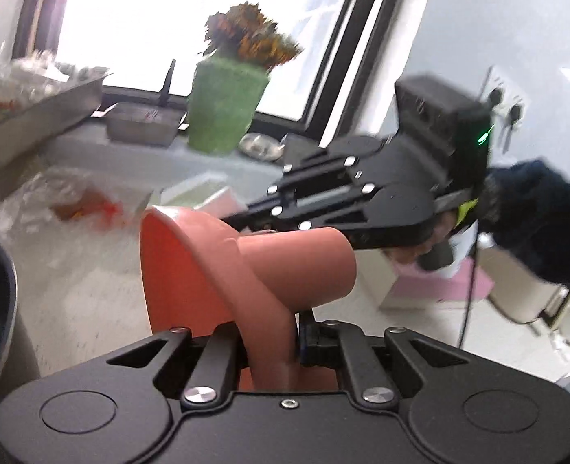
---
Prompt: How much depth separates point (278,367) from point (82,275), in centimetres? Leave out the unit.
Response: 20.9

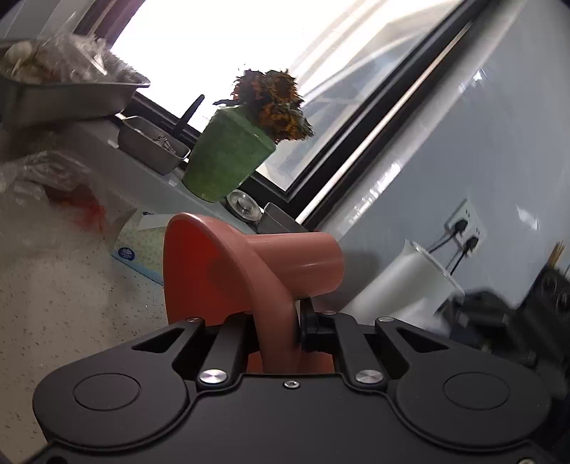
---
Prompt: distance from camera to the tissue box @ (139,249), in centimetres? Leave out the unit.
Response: 32.5

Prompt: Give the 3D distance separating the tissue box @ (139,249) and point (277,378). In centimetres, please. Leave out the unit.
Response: 33.7

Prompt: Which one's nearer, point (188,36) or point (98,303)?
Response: point (98,303)

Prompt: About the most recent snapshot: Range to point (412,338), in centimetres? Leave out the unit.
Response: 7.9

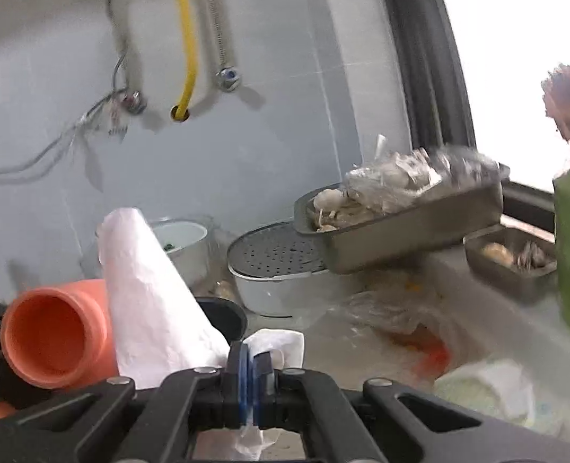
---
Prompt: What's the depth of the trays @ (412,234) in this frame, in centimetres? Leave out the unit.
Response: 53.4

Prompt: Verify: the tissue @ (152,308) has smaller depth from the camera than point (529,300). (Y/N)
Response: Y

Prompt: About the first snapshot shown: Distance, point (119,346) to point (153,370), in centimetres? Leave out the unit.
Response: 23.7

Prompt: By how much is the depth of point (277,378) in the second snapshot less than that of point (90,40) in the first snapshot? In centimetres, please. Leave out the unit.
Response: 40.7

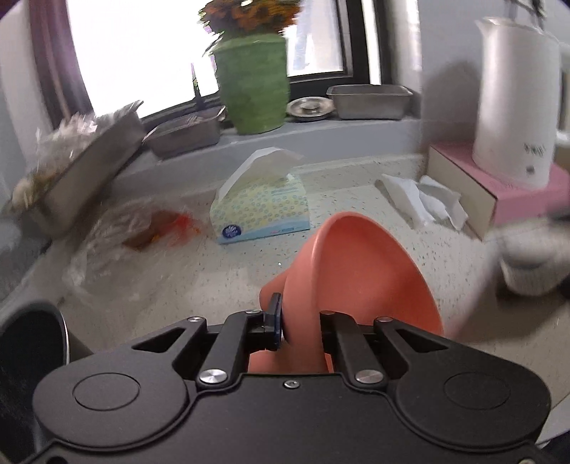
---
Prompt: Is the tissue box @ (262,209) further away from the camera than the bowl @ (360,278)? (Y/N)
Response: Y

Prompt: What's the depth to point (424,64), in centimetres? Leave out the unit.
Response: 31.2

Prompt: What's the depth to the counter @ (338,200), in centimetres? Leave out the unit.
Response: 40.3

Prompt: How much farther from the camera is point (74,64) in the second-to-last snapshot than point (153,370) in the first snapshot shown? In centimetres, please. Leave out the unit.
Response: 60.8

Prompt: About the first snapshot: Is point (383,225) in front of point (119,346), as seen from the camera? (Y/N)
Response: Y

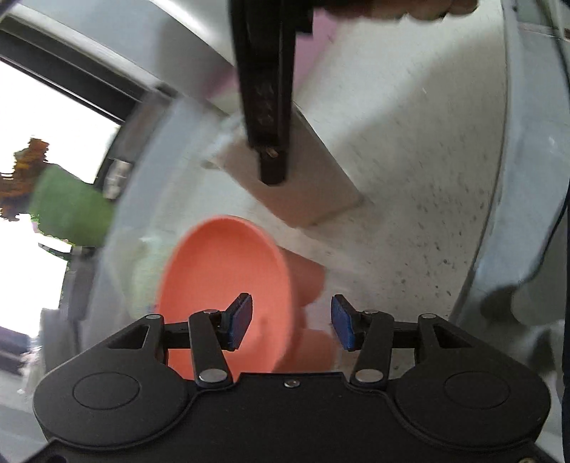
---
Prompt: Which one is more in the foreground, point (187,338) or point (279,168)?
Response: point (187,338)

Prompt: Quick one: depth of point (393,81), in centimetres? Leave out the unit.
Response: 23.2

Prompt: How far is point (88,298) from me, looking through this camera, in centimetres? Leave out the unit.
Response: 35.8

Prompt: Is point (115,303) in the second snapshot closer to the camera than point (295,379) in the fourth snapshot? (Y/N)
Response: N

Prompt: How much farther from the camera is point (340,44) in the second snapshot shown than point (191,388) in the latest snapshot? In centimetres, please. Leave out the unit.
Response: 47.6

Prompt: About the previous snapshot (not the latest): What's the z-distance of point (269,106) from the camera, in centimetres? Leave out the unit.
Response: 36.7

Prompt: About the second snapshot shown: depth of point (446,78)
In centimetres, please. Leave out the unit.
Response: 48.4

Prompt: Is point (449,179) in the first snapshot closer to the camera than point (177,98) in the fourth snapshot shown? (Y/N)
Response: Y

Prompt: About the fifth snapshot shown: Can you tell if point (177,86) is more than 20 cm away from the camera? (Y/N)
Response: Y

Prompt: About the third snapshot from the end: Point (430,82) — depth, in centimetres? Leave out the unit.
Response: 67.6

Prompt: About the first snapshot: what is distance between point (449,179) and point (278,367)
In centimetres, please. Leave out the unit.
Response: 15.8

